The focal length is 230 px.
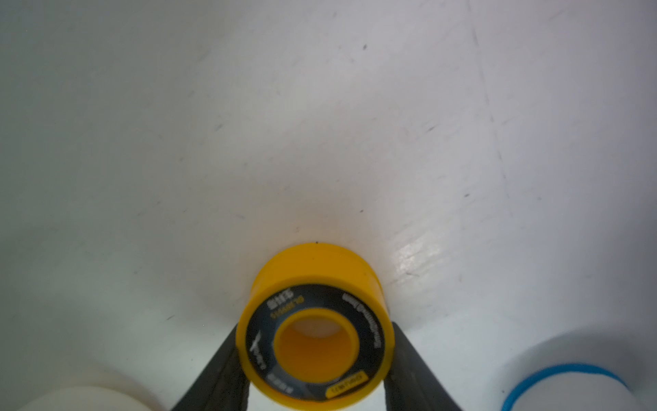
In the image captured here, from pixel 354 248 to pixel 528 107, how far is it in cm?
6.9

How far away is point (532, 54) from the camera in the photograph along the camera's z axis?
0.067 meters

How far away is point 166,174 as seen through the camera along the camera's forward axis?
8.2 cm

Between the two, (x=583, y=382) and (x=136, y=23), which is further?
(x=583, y=382)

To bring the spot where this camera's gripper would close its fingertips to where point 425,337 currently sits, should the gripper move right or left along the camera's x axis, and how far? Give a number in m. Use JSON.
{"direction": "right", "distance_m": 0.041}

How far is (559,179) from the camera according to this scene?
0.248 feet

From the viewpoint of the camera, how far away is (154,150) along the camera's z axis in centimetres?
8.0

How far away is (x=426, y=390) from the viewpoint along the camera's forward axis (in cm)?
6.1

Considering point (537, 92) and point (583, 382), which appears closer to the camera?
point (537, 92)

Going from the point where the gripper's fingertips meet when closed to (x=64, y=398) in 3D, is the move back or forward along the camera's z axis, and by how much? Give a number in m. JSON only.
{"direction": "forward", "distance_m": 0.019}

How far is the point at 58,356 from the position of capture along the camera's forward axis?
0.108m

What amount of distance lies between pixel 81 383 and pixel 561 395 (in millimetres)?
221

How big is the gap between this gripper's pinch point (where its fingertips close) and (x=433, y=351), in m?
0.046

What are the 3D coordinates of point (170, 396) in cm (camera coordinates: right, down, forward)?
(-7.5, 8.8, 11.2)

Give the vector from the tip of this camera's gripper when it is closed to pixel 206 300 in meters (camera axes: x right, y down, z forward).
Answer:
(-0.050, -0.012, 0.001)

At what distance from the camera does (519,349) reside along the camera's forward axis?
0.308 ft

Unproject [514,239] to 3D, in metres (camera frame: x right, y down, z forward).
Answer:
(0.067, 0.012, 0.082)

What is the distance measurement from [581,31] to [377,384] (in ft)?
0.388

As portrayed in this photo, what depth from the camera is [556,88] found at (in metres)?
0.069

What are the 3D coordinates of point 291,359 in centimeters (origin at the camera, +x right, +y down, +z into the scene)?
(-1.2, 5.2, 8.2)

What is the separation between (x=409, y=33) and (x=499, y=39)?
0.026 metres

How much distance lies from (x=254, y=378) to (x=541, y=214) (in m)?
0.112

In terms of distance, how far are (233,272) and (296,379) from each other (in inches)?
1.68

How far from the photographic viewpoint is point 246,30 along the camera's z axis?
6.9 centimetres
